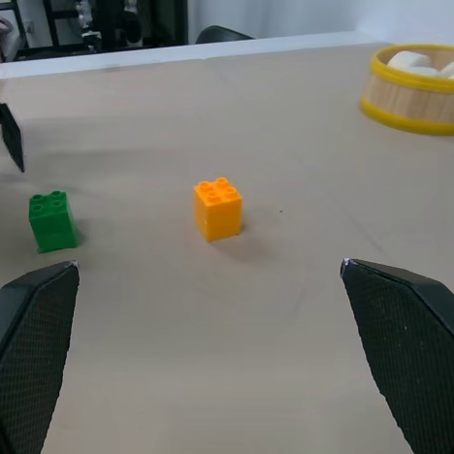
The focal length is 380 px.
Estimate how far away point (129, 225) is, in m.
0.30
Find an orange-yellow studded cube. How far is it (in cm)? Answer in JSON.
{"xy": [216, 198], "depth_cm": 27.5}
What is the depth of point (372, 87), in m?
0.46
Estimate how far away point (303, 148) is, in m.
0.40
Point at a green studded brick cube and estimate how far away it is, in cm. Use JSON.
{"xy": [50, 220], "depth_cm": 28.0}
